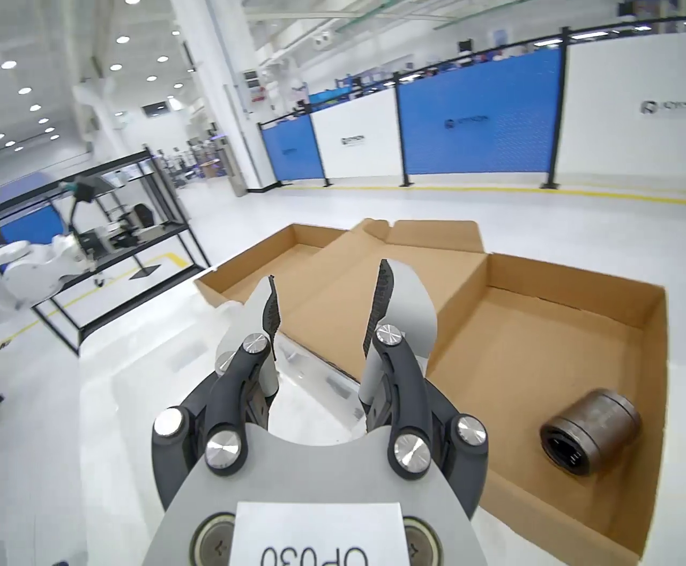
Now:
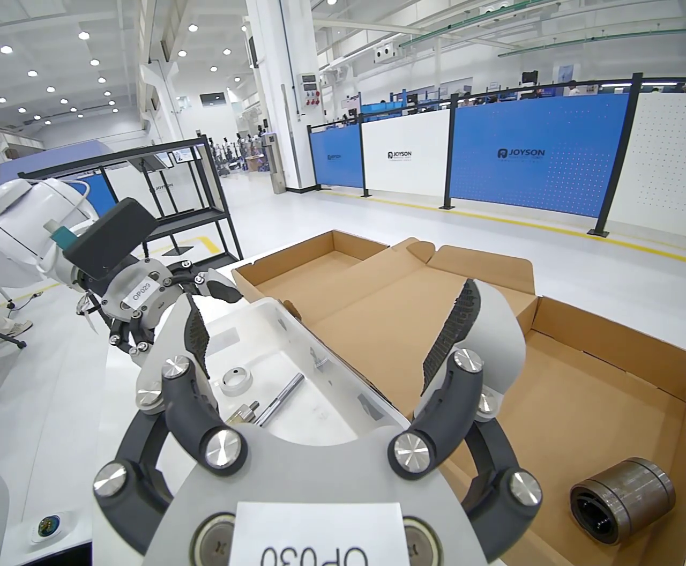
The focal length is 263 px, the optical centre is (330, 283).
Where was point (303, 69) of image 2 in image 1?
[243, 67]
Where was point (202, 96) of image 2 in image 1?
[145, 108]
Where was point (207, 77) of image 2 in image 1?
[146, 88]
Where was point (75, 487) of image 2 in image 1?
[81, 530]
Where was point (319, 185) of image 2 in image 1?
[280, 181]
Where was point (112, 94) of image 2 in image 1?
[49, 121]
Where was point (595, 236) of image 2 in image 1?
[547, 190]
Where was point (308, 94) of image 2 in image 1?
[252, 90]
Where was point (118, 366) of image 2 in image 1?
[89, 401]
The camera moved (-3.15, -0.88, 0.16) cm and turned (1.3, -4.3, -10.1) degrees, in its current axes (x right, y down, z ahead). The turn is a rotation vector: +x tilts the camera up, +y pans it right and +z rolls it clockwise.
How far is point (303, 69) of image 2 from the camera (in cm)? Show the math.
In image 1: (243, 67)
Lens distortion: too large to triangulate
Depth by eye ≈ 375.4 cm
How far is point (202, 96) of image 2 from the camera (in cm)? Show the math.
In image 1: (145, 108)
Lens distortion: too large to triangulate
Depth by eye ≈ 502.1 cm
